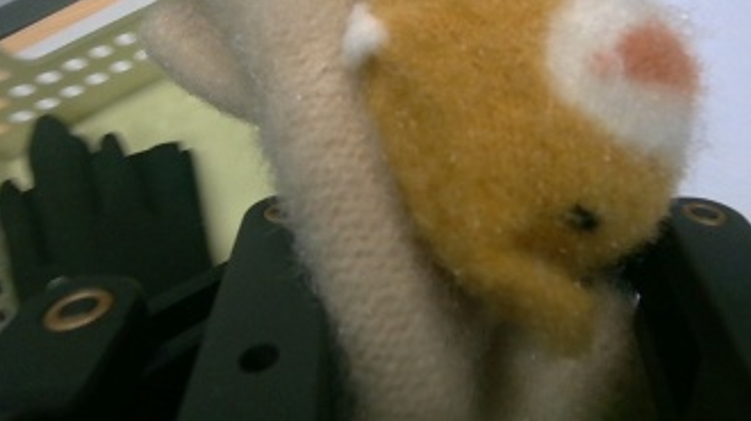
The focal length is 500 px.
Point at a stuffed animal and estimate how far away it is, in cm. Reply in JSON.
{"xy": [524, 62], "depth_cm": 6.0}
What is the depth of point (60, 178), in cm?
24.6
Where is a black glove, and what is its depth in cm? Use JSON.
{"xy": [108, 219], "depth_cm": 23.7}
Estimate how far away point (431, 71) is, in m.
0.061
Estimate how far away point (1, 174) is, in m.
0.273
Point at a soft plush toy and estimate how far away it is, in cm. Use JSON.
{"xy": [285, 48], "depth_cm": 6.5}
